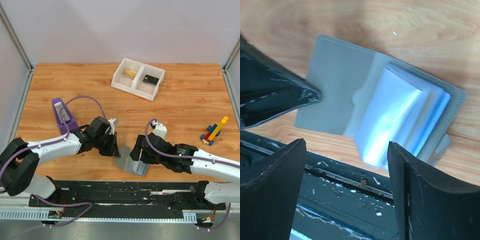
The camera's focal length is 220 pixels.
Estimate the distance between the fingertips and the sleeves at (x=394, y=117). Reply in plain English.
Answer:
Something like 68 millimeters.
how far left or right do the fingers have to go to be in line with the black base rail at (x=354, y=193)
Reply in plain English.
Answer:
Roughly 6 millimeters right for the black base rail at (x=354, y=193).
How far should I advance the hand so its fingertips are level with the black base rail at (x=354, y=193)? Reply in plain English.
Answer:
25 millimeters ahead.
